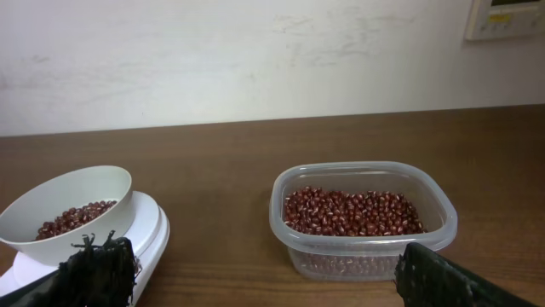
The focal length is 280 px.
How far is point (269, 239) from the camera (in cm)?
32.2
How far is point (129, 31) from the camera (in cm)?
55.3
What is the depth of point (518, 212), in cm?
32.3
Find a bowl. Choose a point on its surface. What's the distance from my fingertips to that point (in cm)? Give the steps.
Where the fingertips would meet: at (269, 254), depth ≈ 9.5 cm
Bowl: at (329, 258), depth ≈ 24.1 cm
Forward = object depth − fingertip depth = 24.1 − 9.5 = 14.6 cm
Right of the fingertips ≈ 5.3 cm
Down from the fingertips ≈ 5.8 cm
Straight-line distance = √(forward² + right² + down²) = √(14.6² + 5.3² + 5.8²) = 16.6 cm
